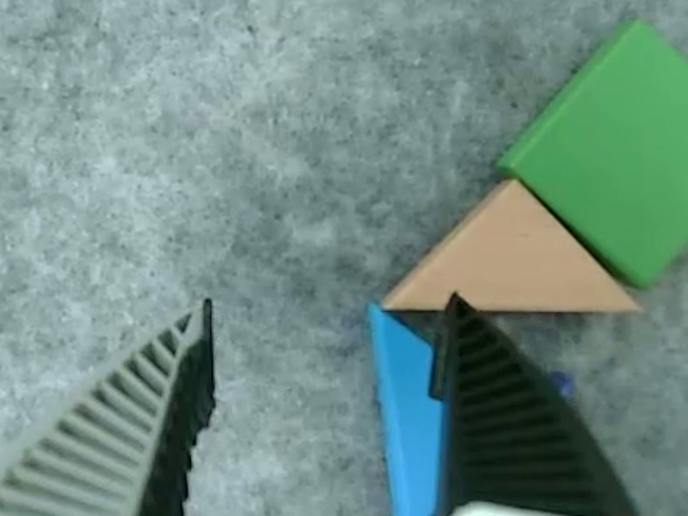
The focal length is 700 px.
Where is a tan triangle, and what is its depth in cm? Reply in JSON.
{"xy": [513, 265], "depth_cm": 13.0}
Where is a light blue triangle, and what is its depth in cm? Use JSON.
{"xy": [406, 399], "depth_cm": 13.4}
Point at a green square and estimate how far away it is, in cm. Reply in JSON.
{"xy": [638, 148], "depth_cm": 12.7}
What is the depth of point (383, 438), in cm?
14.1
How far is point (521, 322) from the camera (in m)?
0.14
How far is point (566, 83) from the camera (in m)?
0.14
